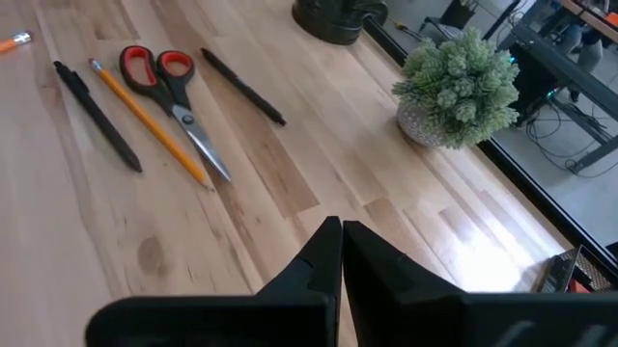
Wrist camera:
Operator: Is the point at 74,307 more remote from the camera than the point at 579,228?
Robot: nope
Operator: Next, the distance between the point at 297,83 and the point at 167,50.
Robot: 162 millimeters
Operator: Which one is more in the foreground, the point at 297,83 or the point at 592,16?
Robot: the point at 297,83
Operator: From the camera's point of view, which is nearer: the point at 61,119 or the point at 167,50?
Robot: the point at 61,119
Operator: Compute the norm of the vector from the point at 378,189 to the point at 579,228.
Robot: 304 millimeters
